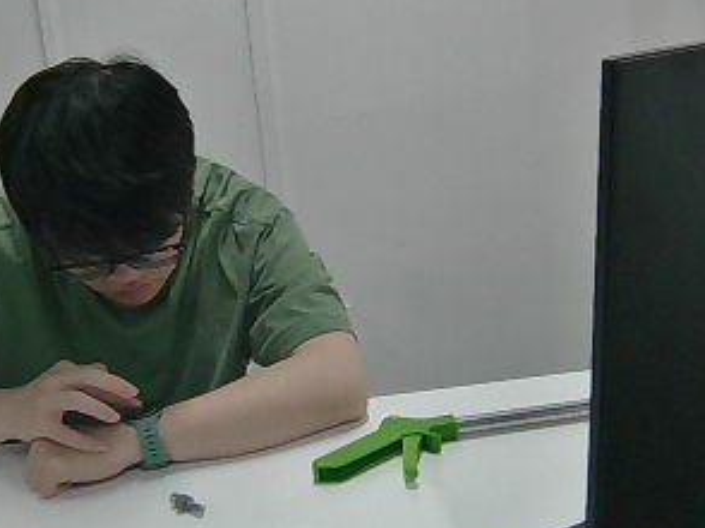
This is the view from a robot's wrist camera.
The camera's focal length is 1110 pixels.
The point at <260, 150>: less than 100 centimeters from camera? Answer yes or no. No
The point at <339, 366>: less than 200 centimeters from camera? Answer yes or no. Yes
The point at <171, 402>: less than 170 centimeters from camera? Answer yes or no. Yes
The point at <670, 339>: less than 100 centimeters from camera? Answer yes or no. Yes
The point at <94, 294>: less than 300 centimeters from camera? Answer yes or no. Yes
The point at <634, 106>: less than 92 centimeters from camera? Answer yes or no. Yes
